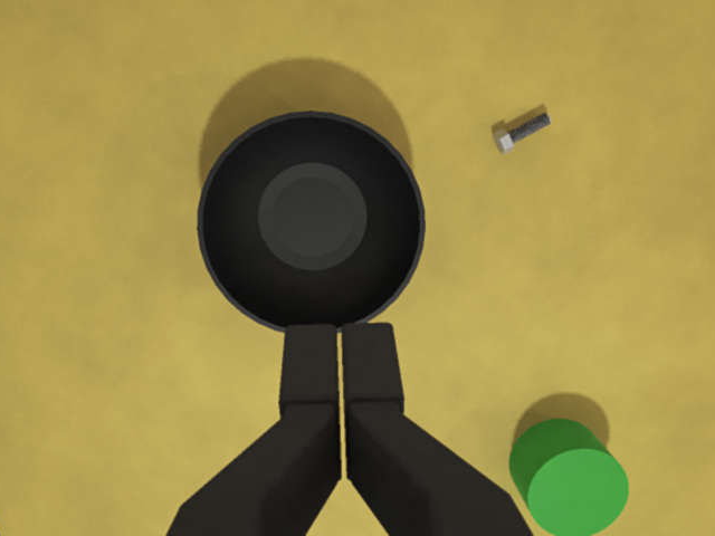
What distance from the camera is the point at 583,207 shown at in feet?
1.202

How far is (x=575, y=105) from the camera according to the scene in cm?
35.1

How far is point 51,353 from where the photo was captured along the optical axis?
368 mm

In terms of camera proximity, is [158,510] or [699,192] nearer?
[699,192]

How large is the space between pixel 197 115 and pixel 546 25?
20.6 cm

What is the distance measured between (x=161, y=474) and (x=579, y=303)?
0.297 metres

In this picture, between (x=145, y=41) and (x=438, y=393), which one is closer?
(x=145, y=41)

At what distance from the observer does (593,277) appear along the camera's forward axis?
37.8 centimetres

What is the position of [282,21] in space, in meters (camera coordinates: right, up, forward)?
(-0.042, 0.138, 0.330)

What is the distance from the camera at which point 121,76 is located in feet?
1.086

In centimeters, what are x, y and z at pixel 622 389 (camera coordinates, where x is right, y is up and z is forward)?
(17.6, -8.0, 39.8)

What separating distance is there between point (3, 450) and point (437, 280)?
305 mm

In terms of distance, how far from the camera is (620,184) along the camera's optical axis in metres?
0.364

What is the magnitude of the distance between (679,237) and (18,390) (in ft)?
1.410

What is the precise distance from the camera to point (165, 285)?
362 millimetres

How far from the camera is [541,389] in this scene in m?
0.394
